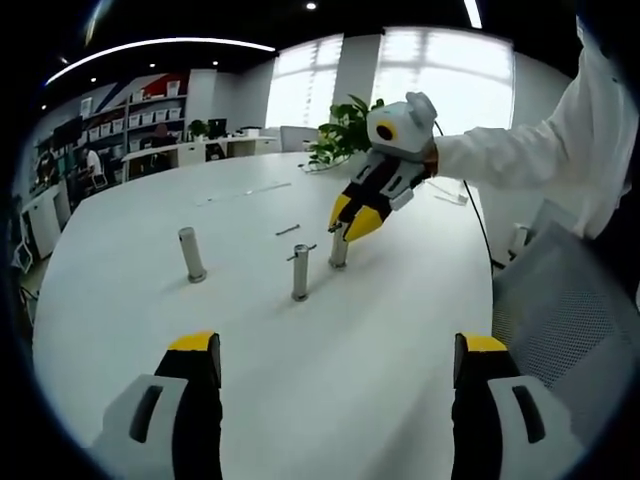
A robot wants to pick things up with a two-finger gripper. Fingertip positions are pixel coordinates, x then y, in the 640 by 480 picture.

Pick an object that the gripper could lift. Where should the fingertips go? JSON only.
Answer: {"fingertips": [[176, 258], [206, 250]]}

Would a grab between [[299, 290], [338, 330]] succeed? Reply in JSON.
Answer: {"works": false, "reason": "misses"}

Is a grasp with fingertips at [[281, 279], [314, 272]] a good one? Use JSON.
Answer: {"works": true}

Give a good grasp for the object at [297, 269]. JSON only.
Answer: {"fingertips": [[285, 259], [314, 289]]}

